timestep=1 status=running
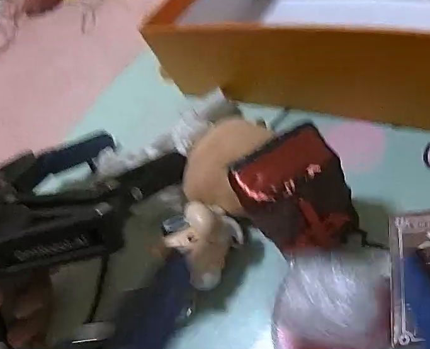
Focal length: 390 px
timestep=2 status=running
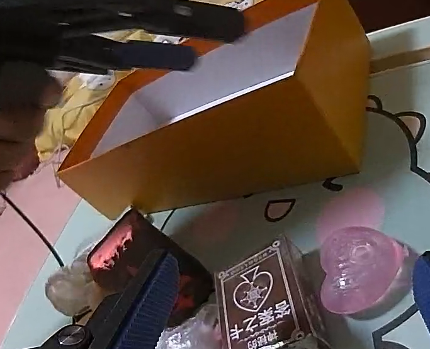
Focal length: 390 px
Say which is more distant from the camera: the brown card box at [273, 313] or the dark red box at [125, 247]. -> dark red box
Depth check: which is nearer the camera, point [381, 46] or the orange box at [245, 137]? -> orange box at [245, 137]
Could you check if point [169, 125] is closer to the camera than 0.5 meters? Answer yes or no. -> Yes.
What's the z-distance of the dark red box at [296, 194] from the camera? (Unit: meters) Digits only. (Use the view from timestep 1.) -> 0.124
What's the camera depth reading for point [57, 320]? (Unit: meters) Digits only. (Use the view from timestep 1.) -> 0.210
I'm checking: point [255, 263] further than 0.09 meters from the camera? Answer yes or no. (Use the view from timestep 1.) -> Yes.
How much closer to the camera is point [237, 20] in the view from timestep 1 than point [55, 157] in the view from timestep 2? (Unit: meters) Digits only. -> 0.946
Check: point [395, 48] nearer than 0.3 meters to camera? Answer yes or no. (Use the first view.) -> Yes.
